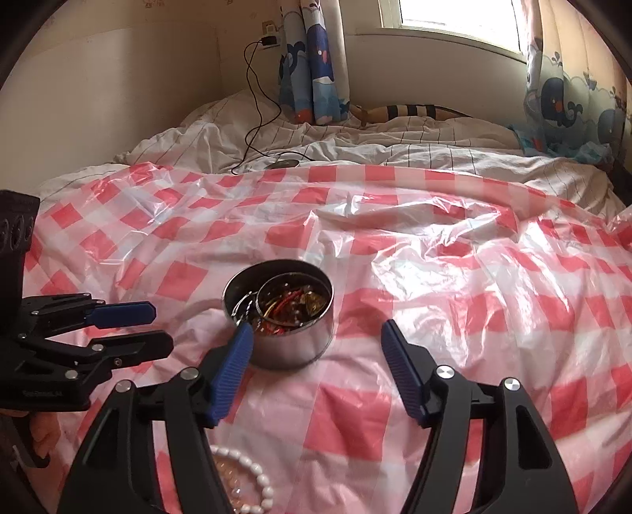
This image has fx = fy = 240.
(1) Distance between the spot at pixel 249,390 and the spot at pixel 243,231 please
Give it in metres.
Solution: about 0.226 m
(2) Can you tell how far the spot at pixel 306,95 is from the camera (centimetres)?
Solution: about 65.1 cm
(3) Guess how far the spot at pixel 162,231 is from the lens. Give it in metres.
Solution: about 0.355 m
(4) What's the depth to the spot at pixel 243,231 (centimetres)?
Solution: about 33.3 cm
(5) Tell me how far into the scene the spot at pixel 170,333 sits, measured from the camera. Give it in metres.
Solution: about 0.225 m
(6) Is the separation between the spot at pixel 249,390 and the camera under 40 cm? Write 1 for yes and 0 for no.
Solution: 1
